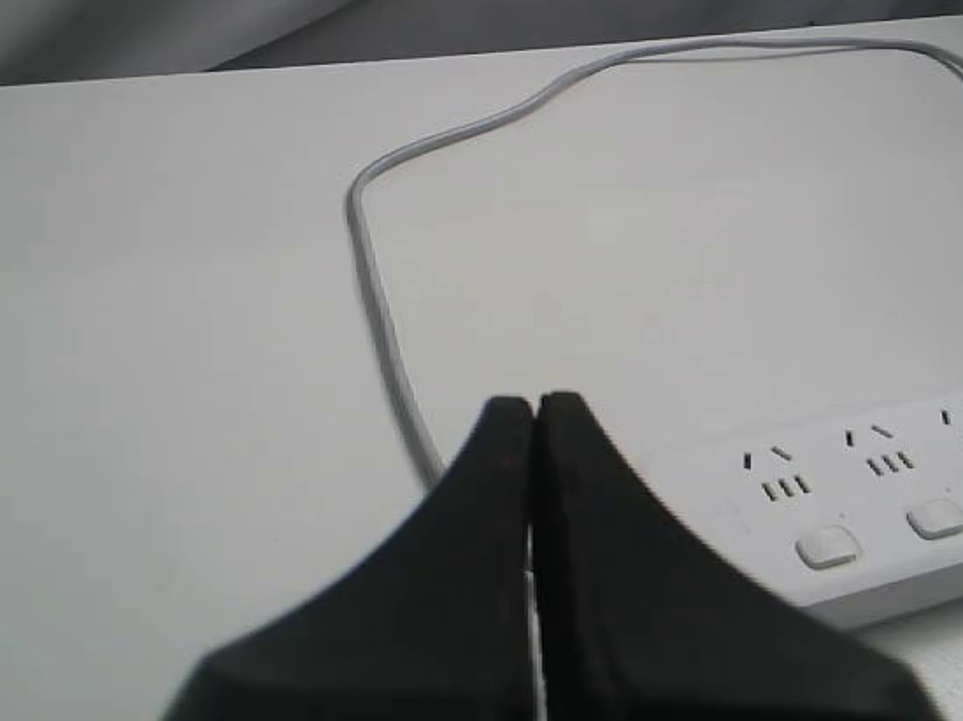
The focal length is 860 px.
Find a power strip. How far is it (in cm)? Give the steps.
Position in the image: (877, 514)
Edges: (866, 413), (907, 611)
Size in the image = √((907 − 866)² + (611 − 413)²) = 202 px
Real size ≈ 7.1 cm
Depth = focal length × real size ÷ size in the image = 860 × 7.1 ÷ 202 = 30.2 cm
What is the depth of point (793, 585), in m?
0.264
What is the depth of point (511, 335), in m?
0.388
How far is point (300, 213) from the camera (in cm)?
46.0
